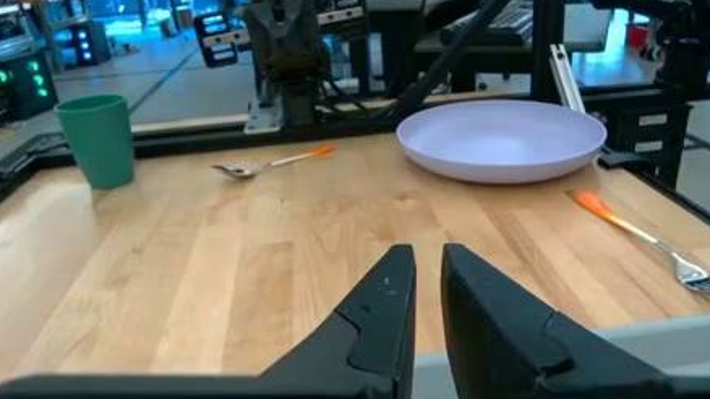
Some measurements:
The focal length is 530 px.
### What's the depth to the surface at [420, 4]? Round it.
108 cm

### The surface at [511, 344] from the surface at [519, 75], distance? Round it.
101 cm

### What's the depth of the surface at [519, 75] in this frame? Round it.
99 cm

### Does the surface at [457, 70] fall at a range of less than 40 cm from the camera?
no

### camera to the surface at [125, 289] distance pls
Round it.
45 cm

